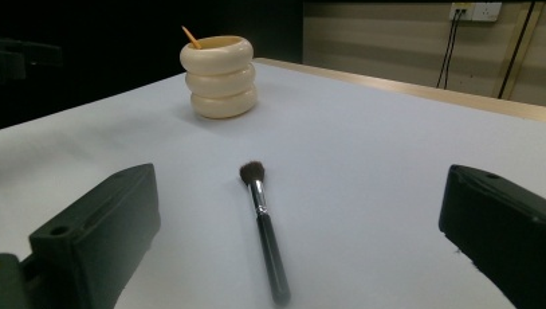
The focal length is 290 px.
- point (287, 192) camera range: 276 millimeters
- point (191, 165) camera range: 330 millimeters
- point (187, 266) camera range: 217 millimeters
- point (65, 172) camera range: 341 millimeters
